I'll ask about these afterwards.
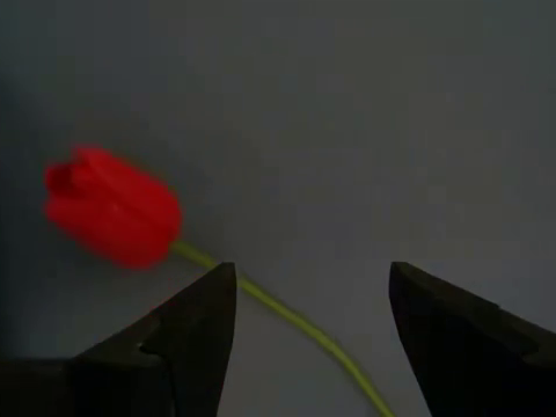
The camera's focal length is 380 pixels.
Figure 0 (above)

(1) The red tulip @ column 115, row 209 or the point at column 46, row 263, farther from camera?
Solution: The point at column 46, row 263.
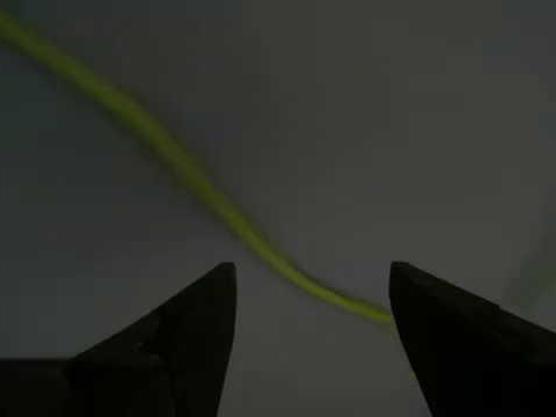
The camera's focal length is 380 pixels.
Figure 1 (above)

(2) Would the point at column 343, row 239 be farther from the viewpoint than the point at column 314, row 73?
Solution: Yep.
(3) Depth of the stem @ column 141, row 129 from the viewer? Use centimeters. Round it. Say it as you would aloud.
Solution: Twelve centimetres.
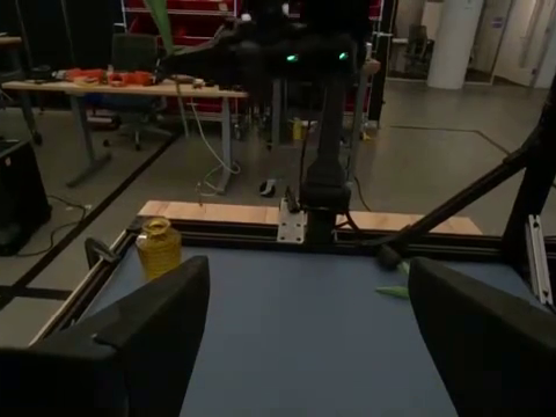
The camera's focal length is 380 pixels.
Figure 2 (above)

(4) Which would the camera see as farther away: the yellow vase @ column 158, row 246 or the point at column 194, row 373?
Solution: The yellow vase @ column 158, row 246.
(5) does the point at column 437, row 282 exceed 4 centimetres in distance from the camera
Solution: Yep.
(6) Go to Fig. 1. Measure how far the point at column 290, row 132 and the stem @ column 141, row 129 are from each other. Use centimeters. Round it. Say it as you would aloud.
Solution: Five centimetres.
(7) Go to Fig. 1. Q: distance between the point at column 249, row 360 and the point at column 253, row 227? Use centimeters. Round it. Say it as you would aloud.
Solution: Seven centimetres.
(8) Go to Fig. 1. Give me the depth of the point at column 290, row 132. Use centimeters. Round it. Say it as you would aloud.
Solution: Fourteen centimetres.
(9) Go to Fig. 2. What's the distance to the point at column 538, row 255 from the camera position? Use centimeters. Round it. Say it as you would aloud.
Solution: Sixty-three centimetres.
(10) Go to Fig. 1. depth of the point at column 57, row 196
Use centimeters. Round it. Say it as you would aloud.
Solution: Twelve centimetres.
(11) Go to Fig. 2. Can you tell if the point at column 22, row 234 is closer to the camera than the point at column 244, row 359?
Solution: Nope.
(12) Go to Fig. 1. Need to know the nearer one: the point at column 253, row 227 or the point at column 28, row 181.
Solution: The point at column 28, row 181.
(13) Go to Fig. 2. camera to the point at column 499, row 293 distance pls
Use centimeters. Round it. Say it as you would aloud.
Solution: Eight centimetres.
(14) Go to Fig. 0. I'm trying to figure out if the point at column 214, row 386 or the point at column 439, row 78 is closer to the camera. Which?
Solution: The point at column 214, row 386.
